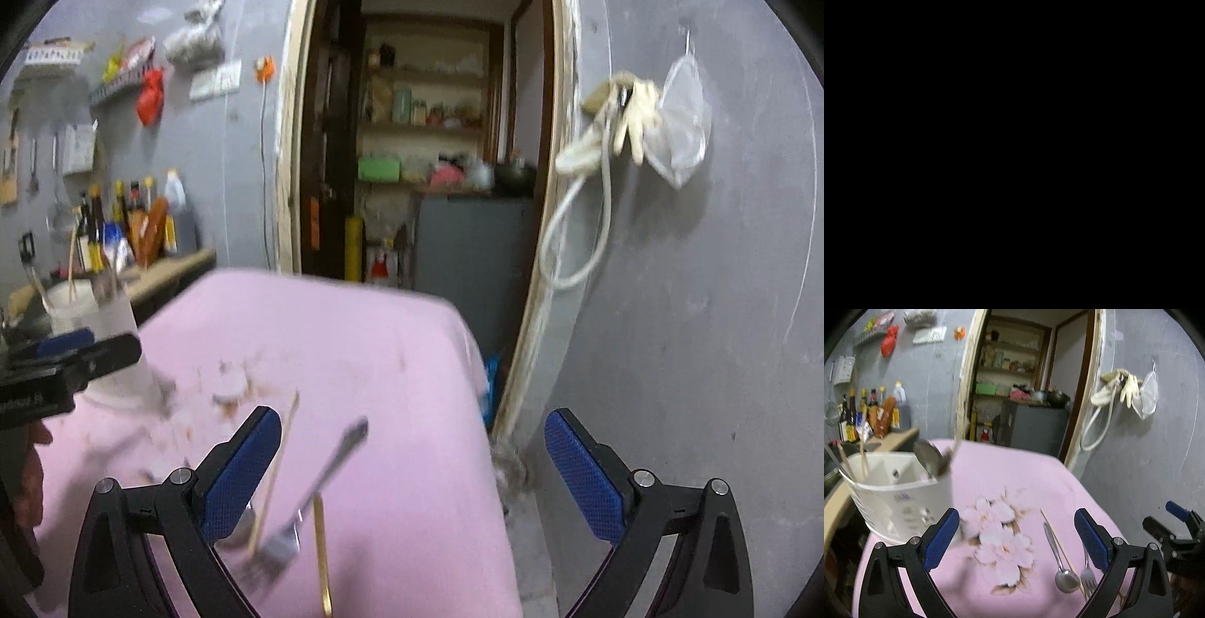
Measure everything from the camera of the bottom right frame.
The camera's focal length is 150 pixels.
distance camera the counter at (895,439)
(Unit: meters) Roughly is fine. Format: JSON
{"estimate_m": 0.46}
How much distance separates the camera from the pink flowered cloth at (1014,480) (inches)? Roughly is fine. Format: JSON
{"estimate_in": 14}
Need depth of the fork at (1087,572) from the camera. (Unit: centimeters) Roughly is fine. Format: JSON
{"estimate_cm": 17}
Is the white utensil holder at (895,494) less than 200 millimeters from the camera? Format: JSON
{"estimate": true}
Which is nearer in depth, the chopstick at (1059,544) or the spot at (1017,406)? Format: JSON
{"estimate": "chopstick at (1059,544)"}
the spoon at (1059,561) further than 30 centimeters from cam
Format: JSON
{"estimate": false}
